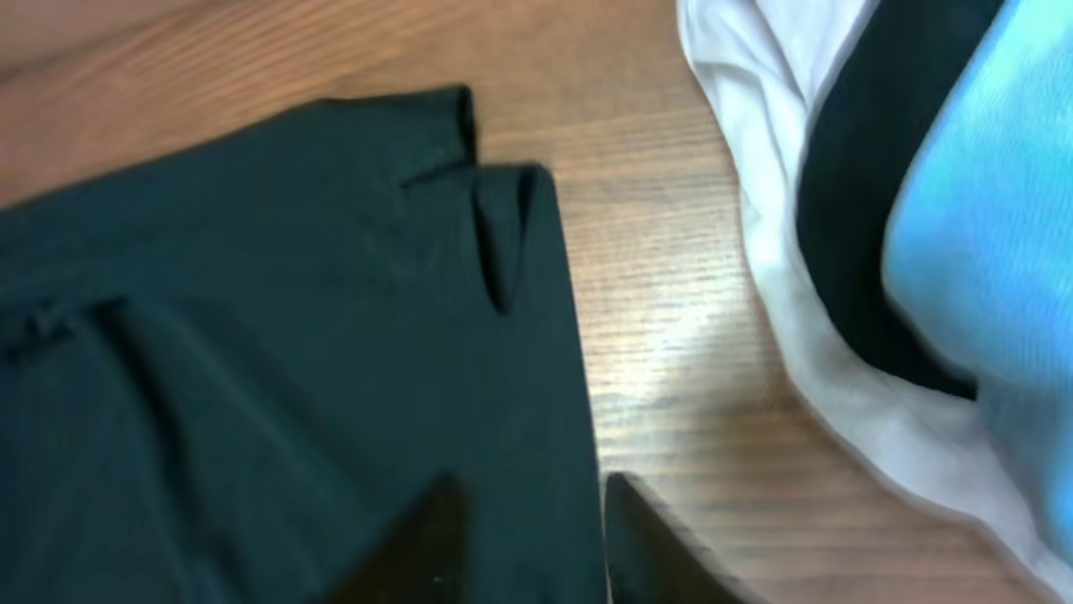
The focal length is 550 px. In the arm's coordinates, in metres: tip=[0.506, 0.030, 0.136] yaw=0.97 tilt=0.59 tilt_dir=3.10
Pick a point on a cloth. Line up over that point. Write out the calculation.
Cloth: pixel (911, 426)
Going straight down, the gripper lands at: (646, 402)
Error right in the picture ≈ 0.079 m
Error up in the picture ≈ 0.005 m, ignoring height (the point only appears below the landing spot because of the viewpoint)
Picture right, in the arm's axes = (cos(yaw), sin(yaw)) = (cos(0.97), sin(0.97)) = (0.565, 0.825)
Picture up, in the arm's axes = (-sin(yaw), cos(yaw)) = (-0.825, 0.565)
Move = error right × picture right + error up × picture up = 0.079 × (0.565, 0.825) + 0.005 × (-0.825, 0.565) = (0.041, 0.068) m
Goal = tip + move = (0.506, 0.030) + (0.041, 0.068) = (0.547, 0.098) m
Length of the move = √(0.041² + 0.068²) = 0.079 m
Lined up before the move (within 0.02 m)? 0.079 ≥ 0.02, so no
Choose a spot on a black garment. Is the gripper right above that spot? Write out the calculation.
Black garment: pixel (899, 74)
Going straight down, the gripper lands at: (646, 402)
Error right in the picture ≈ 0.065 m
Error up in the picture ≈ 0.080 m
Picture right, in the arm's axes = (cos(yaw), sin(yaw)) = (cos(0.97), sin(0.97)) = (0.565, 0.825)
Picture up, in the arm's axes = (-sin(yaw), cos(yaw)) = (-0.825, 0.565)
Move = error right × picture right + error up × picture up = 0.065 × (0.565, 0.825) + 0.080 × (-0.825, 0.565) = (-0.029, 0.099) m
Goal = tip + move = (0.506, 0.030) + (-0.029, 0.099) = (0.477, 0.129) m
Length of the move = √((-0.029)² + 0.099²) = 0.103 m
Lined up (within 0.02 m)? 0.103 ≥ 0.02, so no
